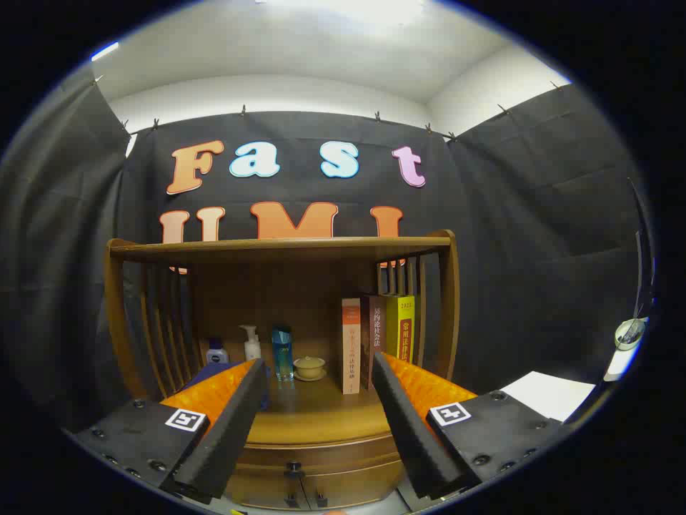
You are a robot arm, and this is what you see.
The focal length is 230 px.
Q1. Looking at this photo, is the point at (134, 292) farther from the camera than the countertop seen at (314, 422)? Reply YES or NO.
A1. YES.

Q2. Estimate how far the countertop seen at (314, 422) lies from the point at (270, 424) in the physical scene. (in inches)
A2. 3.5 inches.

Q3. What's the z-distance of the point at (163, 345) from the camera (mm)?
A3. 361 millimeters.

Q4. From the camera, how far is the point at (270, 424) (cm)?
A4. 33.3 centimeters.

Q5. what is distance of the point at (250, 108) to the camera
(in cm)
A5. 107.1 centimeters.

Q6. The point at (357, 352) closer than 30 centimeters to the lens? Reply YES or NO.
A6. NO.

